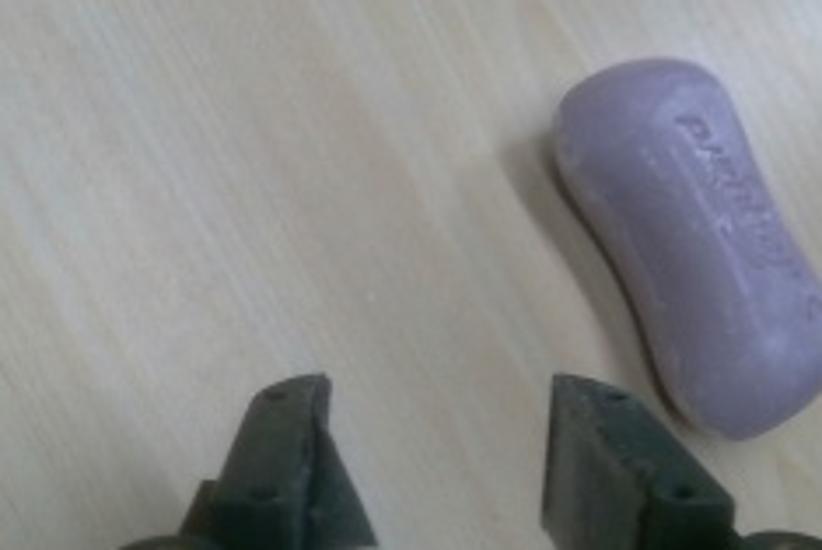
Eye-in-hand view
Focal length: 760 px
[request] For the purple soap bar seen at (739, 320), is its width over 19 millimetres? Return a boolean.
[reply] True
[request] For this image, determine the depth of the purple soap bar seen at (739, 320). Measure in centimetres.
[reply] 16.8 centimetres
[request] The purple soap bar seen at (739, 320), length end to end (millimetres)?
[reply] 89 millimetres
